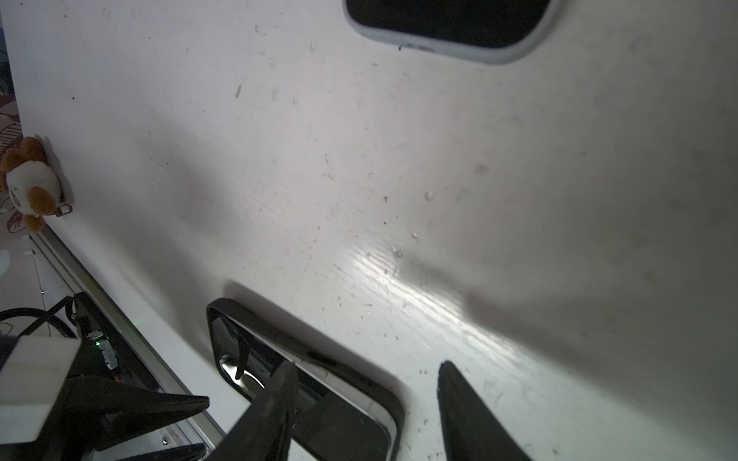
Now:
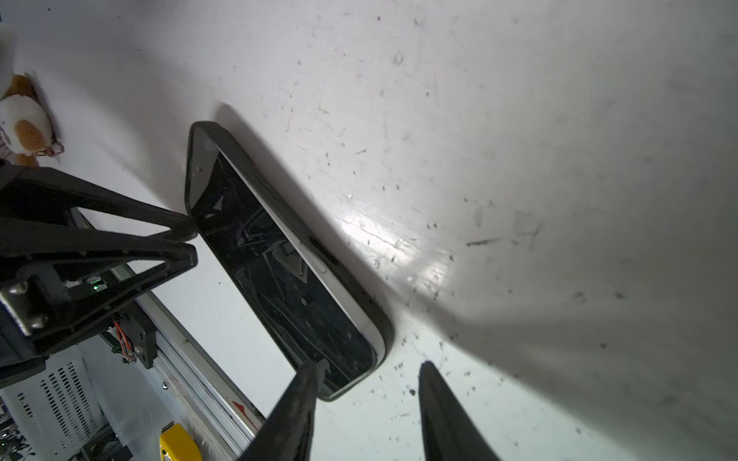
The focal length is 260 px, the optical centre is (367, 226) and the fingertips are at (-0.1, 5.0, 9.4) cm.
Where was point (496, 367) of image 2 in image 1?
out of view
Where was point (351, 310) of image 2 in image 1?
[355, 398]
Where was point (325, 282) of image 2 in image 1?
[328, 384]
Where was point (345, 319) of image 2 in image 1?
[352, 409]
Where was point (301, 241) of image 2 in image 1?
[301, 359]
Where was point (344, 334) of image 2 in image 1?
[357, 425]
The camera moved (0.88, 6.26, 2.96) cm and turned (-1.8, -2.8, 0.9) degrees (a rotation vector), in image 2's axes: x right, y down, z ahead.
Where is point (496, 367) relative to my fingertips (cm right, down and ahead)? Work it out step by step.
Match in image 1: out of view, so can't triangulate
Depth by eye: about 9.9 cm
Right of the camera: about 4.9 cm
Down from the camera: about 5.0 cm
Offset = (right, down, depth) - fingertips = (4.9, 5.0, 9.9) - (-0.1, 5.0, 9.4) = (5.0, 0.0, 0.5) cm
Is that point where the fingertips would close? maybe
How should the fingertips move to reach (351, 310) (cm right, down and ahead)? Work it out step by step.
Match in image 1: (355, 398)
Lens distortion: small, but non-square pixels can throw off triangulation
Depth by eye: about 11.8 cm
Right of the camera: about -0.7 cm
Down from the camera: about 3.6 cm
Offset = (right, down, depth) - fingertips = (-0.7, 3.6, 11.8) - (-0.1, 5.0, 9.4) = (-0.6, -1.4, 2.4) cm
Is that point where the fingertips would close? no
